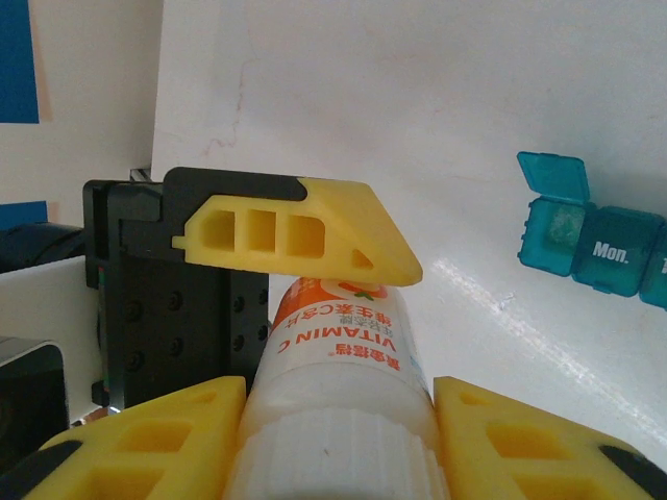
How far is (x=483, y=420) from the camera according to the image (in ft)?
0.232

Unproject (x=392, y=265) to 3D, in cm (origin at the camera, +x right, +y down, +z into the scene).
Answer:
(1.5, 0.4, 10.4)

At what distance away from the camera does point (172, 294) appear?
135 millimetres

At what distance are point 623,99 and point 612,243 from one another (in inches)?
2.79

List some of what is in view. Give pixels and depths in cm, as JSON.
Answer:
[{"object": "bottle", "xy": [334, 333], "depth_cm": 8.7}, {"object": "pill box", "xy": [610, 251], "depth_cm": 19.3}]

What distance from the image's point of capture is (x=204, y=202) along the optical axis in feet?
0.355

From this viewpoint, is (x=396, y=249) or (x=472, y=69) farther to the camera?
(x=472, y=69)

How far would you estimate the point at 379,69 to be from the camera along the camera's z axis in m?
0.295

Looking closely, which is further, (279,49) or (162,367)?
(279,49)

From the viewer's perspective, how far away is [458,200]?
0.270 meters

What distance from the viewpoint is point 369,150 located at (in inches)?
12.42

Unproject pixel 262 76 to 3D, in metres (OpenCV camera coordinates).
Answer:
(-0.067, -0.167, 0.393)

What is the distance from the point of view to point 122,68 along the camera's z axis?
1.919ft

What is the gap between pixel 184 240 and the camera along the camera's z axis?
0.112 m

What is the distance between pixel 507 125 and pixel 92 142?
60.5 centimetres

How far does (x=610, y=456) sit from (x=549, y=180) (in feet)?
0.524

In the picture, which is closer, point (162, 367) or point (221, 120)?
point (162, 367)

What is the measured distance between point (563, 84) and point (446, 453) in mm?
215
